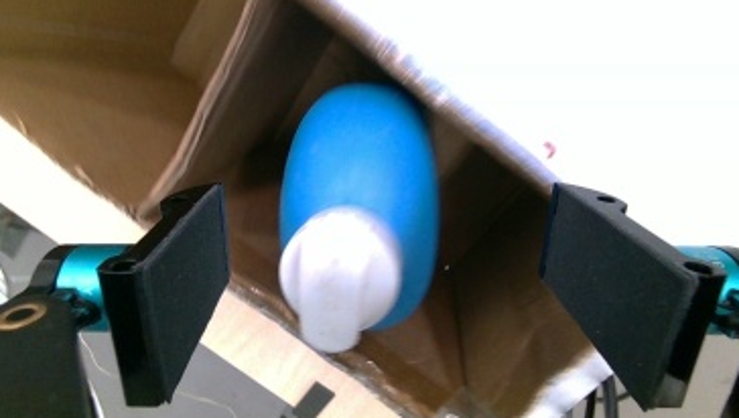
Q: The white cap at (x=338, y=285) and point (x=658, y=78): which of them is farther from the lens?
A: point (x=658, y=78)
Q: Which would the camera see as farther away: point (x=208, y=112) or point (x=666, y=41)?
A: point (x=666, y=41)
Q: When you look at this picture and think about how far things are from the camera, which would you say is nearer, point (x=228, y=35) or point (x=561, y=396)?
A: point (x=561, y=396)
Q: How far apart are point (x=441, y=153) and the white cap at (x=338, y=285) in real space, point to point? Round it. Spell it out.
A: twenty centimetres
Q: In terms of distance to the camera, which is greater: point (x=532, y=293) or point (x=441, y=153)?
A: point (x=441, y=153)
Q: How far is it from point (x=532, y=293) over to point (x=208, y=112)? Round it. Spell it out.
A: sixteen centimetres
